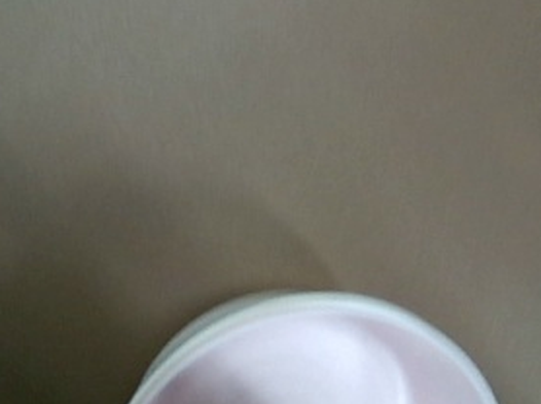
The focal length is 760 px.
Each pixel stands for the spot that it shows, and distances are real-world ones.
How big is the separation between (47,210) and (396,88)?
0.113 m

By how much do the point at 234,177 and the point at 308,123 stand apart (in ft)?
0.093

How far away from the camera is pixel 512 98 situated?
0.246 meters

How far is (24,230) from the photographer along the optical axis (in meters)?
0.221

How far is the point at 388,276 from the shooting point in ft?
0.814

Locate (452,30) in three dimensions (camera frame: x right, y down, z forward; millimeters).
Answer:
(58, -55, 238)

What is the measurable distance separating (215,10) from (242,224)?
0.214 feet

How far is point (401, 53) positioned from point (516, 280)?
0.291 feet

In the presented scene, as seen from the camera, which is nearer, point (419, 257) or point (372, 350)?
point (372, 350)

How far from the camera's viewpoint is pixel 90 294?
0.229 m

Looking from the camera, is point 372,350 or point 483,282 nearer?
point 372,350

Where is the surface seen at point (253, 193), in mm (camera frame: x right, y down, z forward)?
(-5, -3, 233)

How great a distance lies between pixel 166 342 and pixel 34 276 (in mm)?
45

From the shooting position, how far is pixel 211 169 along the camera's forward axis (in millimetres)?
229

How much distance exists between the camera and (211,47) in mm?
223

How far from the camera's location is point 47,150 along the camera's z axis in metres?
0.219

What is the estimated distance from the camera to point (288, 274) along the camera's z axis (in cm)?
24.0

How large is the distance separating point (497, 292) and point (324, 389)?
7.2 cm

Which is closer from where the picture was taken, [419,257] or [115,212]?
[115,212]

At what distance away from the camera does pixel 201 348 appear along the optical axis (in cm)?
19.5

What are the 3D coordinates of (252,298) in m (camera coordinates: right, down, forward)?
(-0.006, 0.030, 0.234)
